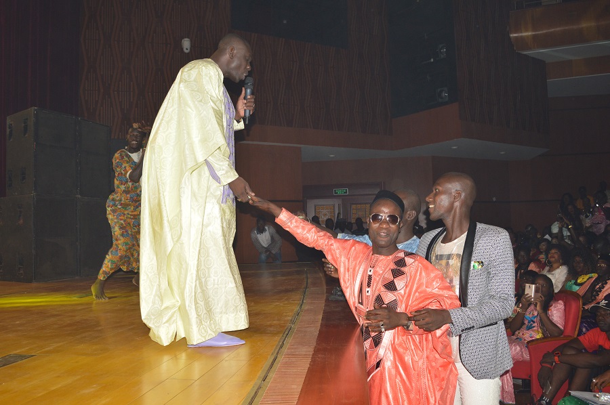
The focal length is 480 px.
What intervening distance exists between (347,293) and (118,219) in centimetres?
309

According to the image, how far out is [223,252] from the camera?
257 cm

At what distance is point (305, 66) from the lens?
10.1 meters

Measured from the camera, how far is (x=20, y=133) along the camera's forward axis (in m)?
6.12

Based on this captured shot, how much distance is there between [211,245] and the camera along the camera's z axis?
2.56 m

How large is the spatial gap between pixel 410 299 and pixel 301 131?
8.64m

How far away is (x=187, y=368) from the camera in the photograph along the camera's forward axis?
2125 millimetres

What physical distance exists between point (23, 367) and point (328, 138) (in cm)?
867

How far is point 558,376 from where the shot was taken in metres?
3.00

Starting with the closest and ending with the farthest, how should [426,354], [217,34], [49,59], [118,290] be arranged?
[426,354] < [118,290] < [49,59] < [217,34]

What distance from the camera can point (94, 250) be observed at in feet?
21.2

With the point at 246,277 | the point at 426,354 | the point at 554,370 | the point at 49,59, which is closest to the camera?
the point at 426,354

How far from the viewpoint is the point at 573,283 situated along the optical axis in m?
3.98

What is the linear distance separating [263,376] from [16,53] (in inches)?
275

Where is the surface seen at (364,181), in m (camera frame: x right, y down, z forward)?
(1.56, -0.54, 12.72)

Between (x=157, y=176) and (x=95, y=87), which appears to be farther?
(x=95, y=87)

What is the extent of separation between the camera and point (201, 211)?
2.54 meters

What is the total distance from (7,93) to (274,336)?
20.3 ft

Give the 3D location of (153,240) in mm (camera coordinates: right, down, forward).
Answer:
(-835, 207, 2662)

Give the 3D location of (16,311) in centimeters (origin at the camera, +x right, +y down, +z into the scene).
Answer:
(-223, 85, 373)

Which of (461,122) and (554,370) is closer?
(554,370)

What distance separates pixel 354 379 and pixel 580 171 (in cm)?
1303

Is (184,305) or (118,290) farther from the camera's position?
(118,290)
